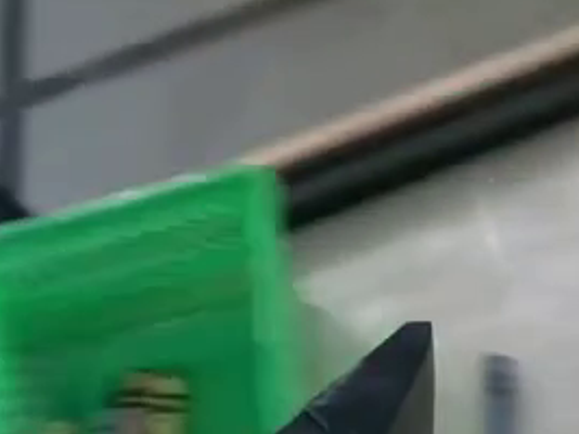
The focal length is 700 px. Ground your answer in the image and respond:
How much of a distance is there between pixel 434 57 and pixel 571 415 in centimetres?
97.1

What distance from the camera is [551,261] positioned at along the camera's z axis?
0.22m

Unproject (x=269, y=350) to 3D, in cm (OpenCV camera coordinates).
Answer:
(-0.4, 3.4, 18.6)

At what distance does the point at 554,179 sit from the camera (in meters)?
0.23

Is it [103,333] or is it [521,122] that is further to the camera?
[103,333]

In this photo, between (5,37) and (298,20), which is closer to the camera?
(298,20)

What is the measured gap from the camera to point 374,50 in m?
1.15

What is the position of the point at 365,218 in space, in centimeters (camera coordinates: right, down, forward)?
(2.8, 0.0, 25.4)

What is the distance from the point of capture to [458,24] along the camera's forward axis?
3.674 ft

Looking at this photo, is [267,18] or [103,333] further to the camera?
[267,18]

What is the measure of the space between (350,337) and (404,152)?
2.61 inches

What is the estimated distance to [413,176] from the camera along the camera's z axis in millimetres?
251

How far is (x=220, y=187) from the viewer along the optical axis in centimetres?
21.3

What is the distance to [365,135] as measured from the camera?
0.25m

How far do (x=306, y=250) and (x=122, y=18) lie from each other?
1255 mm

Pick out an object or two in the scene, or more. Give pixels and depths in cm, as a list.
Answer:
- bin [81, 356]: 26.6 cm

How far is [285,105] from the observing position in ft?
3.80

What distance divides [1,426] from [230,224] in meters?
0.10
